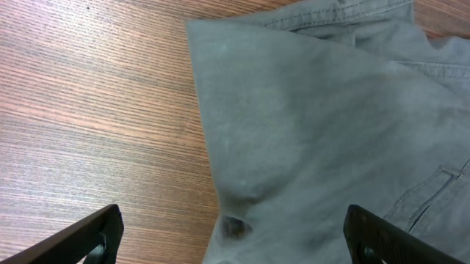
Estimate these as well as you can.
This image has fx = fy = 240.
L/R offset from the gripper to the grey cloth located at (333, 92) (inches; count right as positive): 3
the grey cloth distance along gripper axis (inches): 5
